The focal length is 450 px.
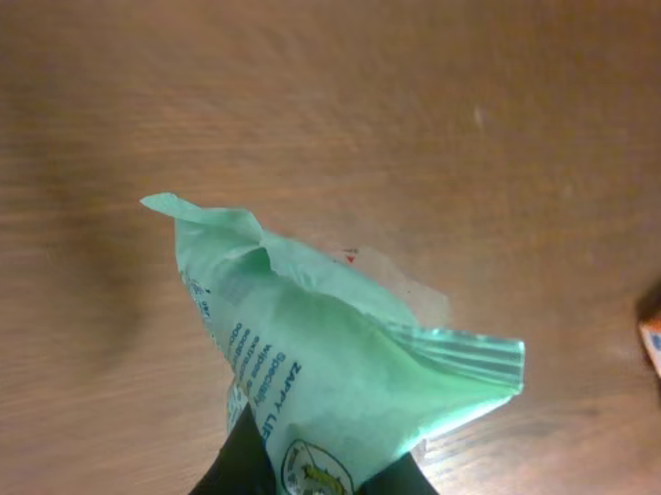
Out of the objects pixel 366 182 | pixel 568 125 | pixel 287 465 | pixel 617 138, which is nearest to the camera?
pixel 287 465

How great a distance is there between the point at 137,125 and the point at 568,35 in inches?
9.93

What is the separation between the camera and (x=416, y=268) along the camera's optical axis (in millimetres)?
246

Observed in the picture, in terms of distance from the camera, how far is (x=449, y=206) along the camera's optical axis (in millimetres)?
250

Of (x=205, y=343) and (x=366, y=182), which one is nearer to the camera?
(x=205, y=343)

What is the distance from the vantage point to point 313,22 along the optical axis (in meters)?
0.204

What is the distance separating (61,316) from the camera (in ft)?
0.571

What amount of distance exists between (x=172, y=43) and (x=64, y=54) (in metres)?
0.041

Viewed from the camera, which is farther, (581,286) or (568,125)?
(581,286)

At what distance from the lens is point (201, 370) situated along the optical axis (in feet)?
0.661

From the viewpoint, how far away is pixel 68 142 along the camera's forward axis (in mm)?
168

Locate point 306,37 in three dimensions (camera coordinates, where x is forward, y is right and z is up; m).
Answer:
(0.203, -0.011, 0.096)

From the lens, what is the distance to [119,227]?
0.179 metres

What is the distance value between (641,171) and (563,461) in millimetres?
210

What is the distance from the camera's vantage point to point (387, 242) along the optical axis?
0.773 feet

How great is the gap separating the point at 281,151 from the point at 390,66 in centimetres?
7.2

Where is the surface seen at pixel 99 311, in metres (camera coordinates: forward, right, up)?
(0.180, -0.096, -0.027)

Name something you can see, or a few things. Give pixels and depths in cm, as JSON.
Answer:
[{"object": "green pouch", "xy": [325, 345], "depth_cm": 7.7}]
